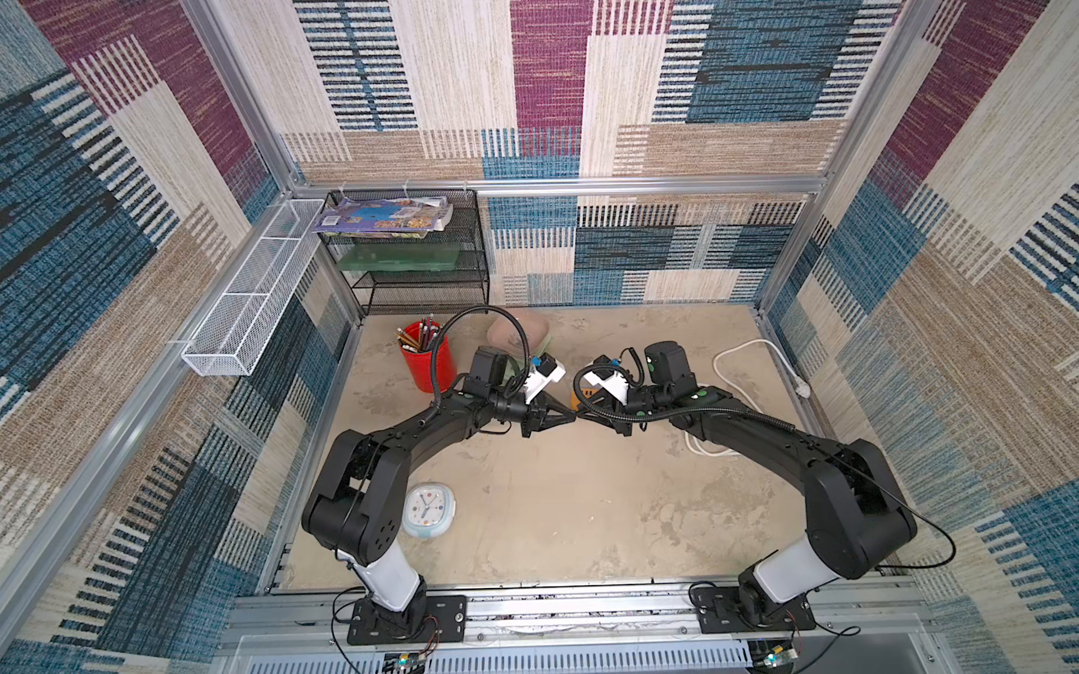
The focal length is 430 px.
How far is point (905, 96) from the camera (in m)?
0.778
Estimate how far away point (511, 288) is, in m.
1.219
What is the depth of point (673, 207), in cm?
103.8
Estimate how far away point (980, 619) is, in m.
0.665
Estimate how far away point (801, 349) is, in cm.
111.3
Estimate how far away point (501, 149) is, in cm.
90.7
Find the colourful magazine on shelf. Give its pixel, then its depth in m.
(413, 217), 0.830 m
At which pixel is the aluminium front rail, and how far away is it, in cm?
(266, 633), 74.0 cm
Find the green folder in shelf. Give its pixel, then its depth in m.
(362, 256), 1.008 m
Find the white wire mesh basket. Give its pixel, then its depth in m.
(224, 344), 0.706 m
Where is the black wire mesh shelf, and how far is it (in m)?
(445, 269), 0.951 m
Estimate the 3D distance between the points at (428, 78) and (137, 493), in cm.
81.2
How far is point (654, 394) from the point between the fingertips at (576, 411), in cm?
15.4
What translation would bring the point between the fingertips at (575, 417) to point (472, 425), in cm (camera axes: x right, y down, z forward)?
-17.4, -1.0, -14.1
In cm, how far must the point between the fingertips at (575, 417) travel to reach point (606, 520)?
23.0
